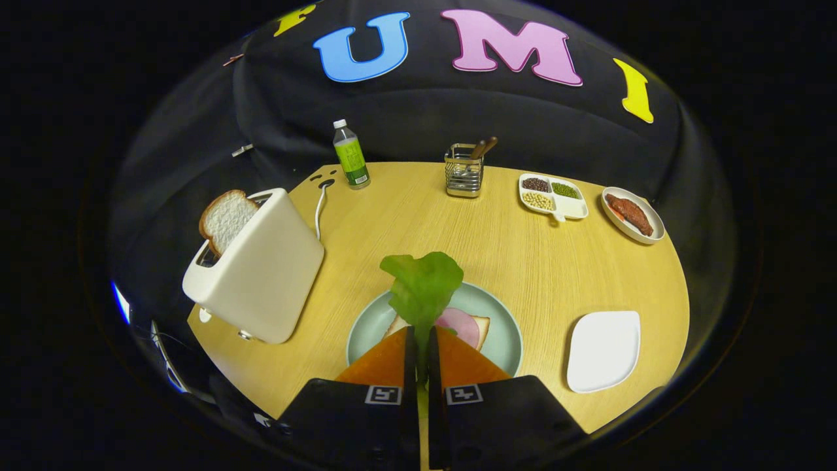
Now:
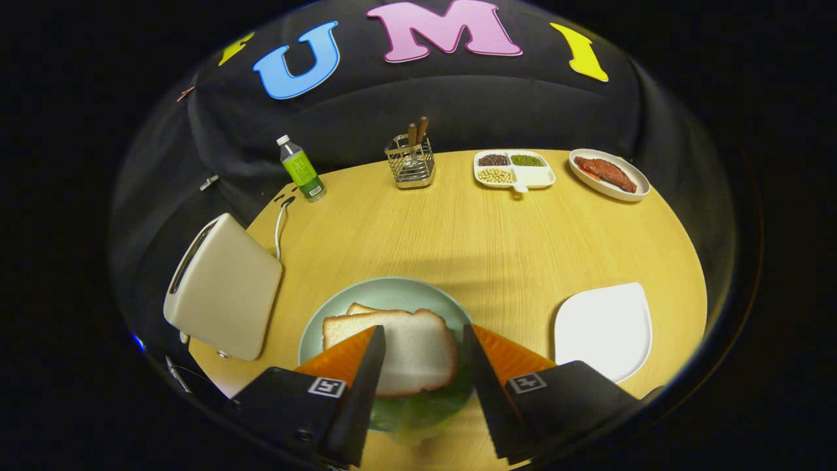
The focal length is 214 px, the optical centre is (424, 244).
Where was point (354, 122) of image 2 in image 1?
[409, 119]
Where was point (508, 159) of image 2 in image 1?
[549, 186]
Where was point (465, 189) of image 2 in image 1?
[510, 207]
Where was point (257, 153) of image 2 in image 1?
[300, 130]
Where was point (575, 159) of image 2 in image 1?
[607, 196]
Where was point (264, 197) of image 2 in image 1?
[296, 173]
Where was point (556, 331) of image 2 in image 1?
[572, 340]
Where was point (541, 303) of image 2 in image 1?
[563, 317]
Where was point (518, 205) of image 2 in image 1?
[554, 231]
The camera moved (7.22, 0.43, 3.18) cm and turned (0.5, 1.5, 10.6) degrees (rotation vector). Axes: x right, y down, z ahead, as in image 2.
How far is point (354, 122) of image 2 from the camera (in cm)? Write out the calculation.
In image 1: (409, 119)
Lens distortion: too large to triangulate
Depth by eye ≈ 51.6 cm
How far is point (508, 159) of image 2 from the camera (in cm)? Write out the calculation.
In image 1: (549, 186)
Lens distortion: too large to triangulate
Depth by eye ≈ 42.6 cm
